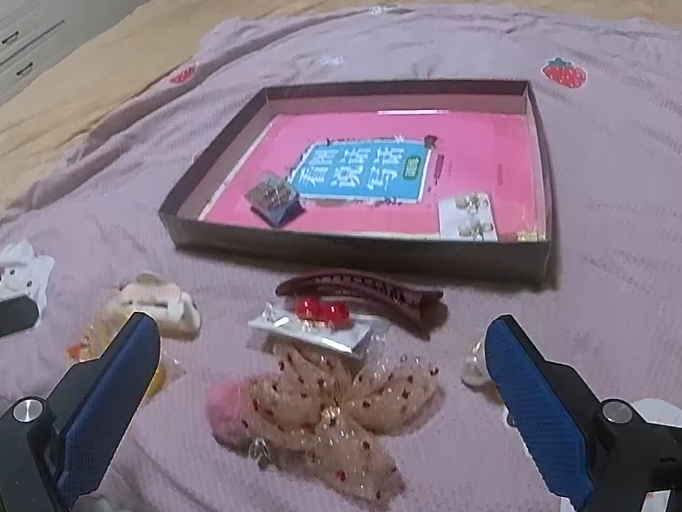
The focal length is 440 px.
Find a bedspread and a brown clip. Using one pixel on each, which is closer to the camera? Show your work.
Bedspread: pixel (40, 125), depth ≈ 79.0 cm
Brown clip: pixel (414, 307), depth ≈ 25.0 cm
Compare the depths: 25.0 < 79.0
Answer: brown clip
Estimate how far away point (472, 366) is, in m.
0.226
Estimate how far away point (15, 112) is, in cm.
97.0
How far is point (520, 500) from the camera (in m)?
0.163
